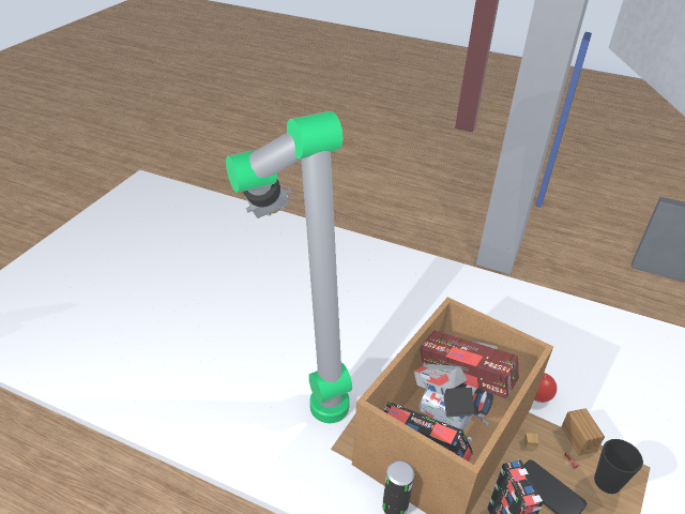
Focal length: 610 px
distance camera to the block located at 459,402 = 4 feet.
the can located at 398,487 z-depth = 4 feet.
3D dist the phone located at 554,490 to the block located at 459,402 = 1 foot.
the cup located at 622,460 depth (from camera) = 4 feet.
nearer item, the spot at pixel 550,504 vs the spot at pixel 57,306 = The spot at pixel 550,504.
Euclidean the can located at 398,487–the spot at pixel 57,306 = 4 feet.
estimated depth of the phone located at 554,490 = 4 feet.
